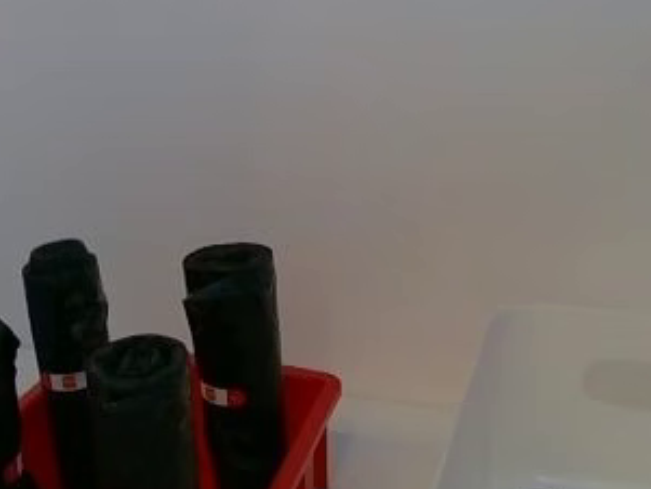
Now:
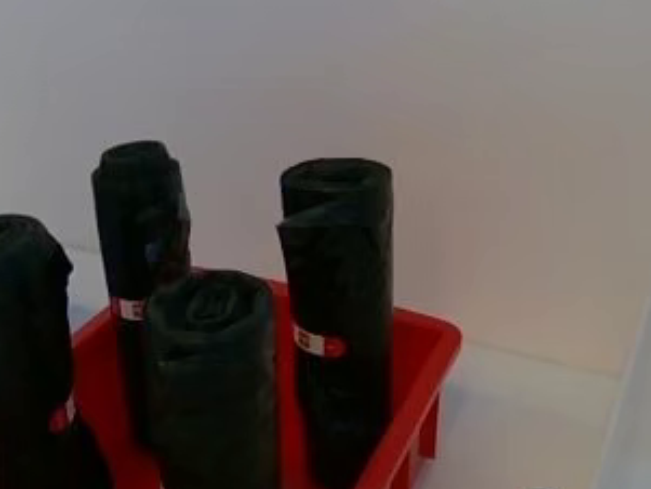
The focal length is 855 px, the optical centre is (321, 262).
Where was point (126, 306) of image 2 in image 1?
[56, 379]
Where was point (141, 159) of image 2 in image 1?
[64, 254]
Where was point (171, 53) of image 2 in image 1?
[76, 162]
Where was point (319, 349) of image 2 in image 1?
[223, 400]
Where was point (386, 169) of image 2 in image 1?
[267, 250]
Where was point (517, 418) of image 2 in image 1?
[395, 452]
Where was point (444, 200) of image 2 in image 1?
[320, 273]
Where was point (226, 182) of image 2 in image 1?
[130, 271]
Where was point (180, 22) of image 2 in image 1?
[83, 136]
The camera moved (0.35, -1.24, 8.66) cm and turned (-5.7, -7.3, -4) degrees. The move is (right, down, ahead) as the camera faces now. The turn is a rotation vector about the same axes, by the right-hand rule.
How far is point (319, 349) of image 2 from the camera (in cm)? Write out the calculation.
Same point in image 1: (223, 400)
Lens distortion: small
Corrected for the turn = (223, 400) rotated by (5.7, 7.3, 4) degrees = (327, 310)
Shift in y = 310 − 349 = -39 px
Pixels from centre = 310 − 262 = 48 px
Depth = (focal length × move down − pixels from centre × move ahead) / shift = (855 × (-1.24) − 48 × 8.66) / (-39) = (-1060.2 − 415.68) / (-39) = -1475.88 / (-39) = 37.8 cm
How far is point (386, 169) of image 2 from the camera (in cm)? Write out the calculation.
Same point in image 1: (267, 250)
Lens distortion: small
Corrected for the turn = (267, 250) rotated by (5.7, 7.3, 4) degrees = (380, 165)
Shift in x = 380 − 386 = -6 px, too small to triangulate
Depth ≈ 35.9 cm
